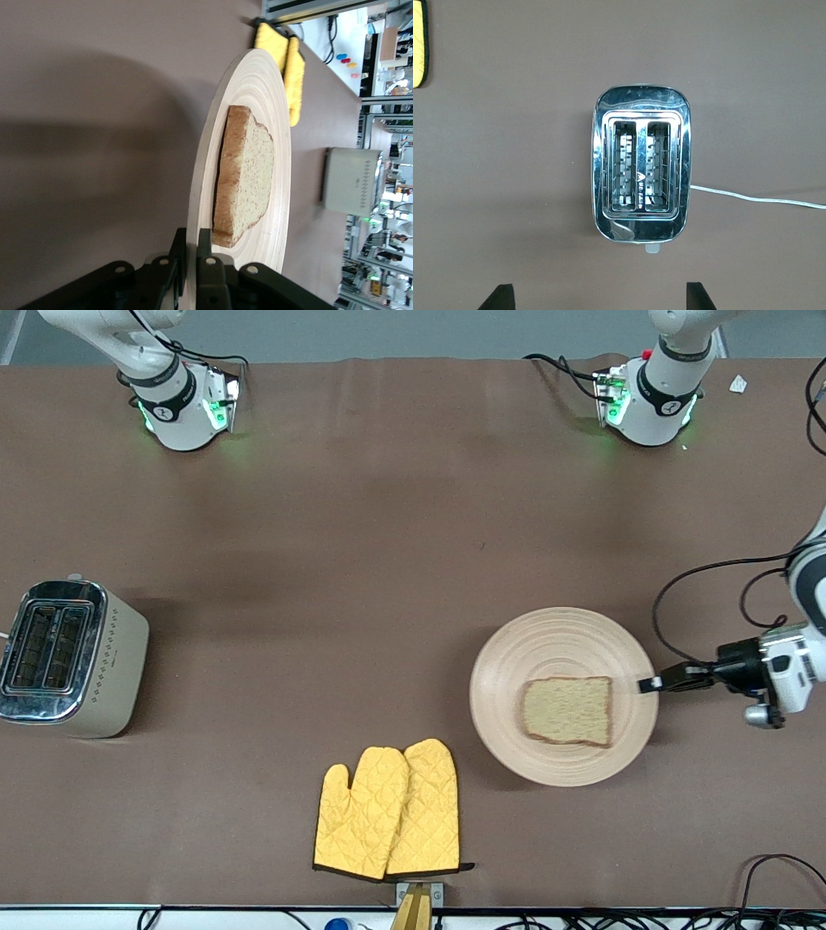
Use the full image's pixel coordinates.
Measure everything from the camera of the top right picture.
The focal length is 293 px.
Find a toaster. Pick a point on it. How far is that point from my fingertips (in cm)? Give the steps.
Where the fingertips would meet: pixel (600, 288), depth: about 16.4 cm
Toaster: pixel (641, 170), depth: about 45.4 cm
Ahead = object depth - fingertip depth = 45.4 - 16.4 = 29.0 cm
Right of the fingertips: about 4.5 cm
Down from the fingertips: about -7.7 cm
Straight-line distance = sqrt(ahead^2 + right^2 + down^2) = sqrt(29.0^2 + 4.5^2 + (-7.7)^2) = 30.3 cm
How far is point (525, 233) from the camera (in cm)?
65.1
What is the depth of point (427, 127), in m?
0.633
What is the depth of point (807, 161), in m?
0.620
